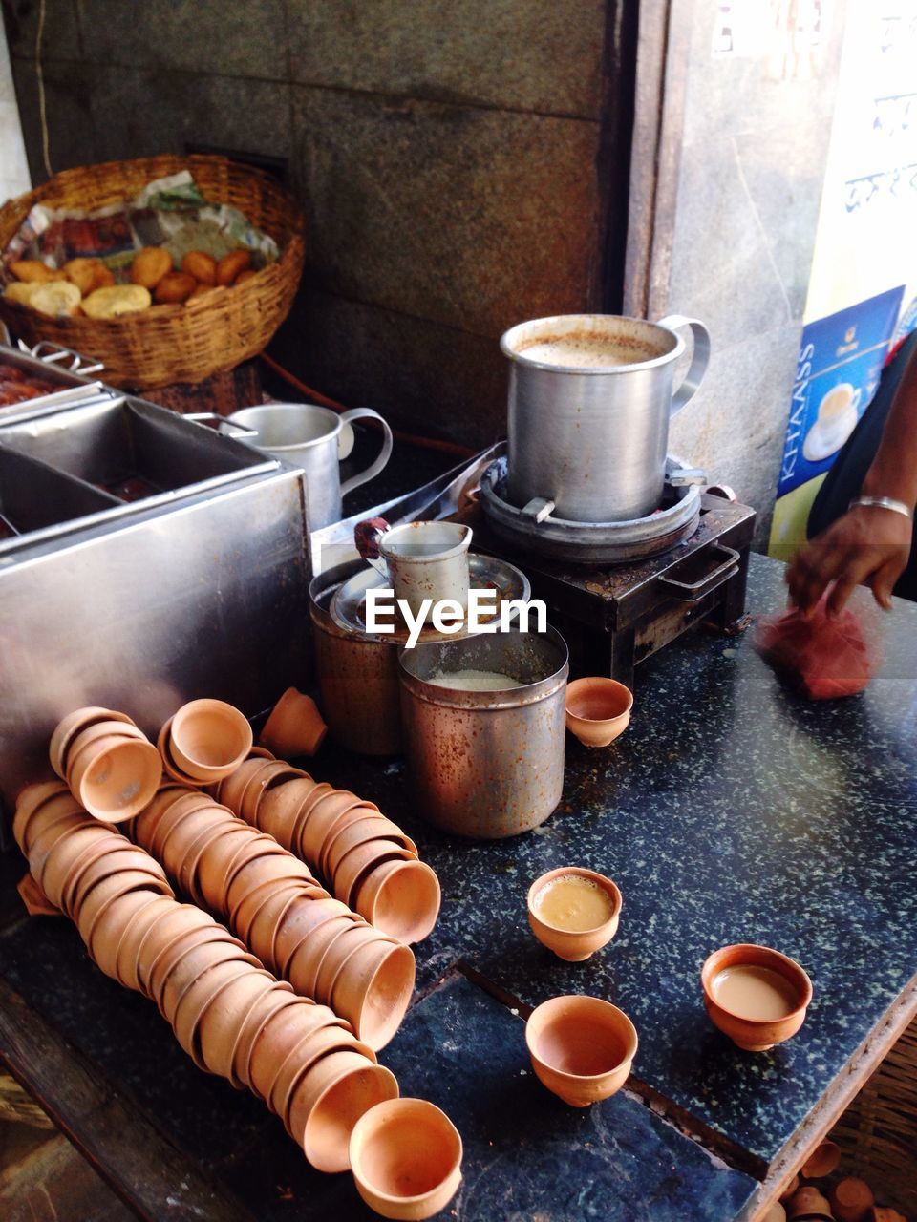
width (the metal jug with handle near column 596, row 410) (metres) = 0.20
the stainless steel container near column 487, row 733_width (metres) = 0.14
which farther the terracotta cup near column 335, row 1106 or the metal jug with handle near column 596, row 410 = metal jug with handle
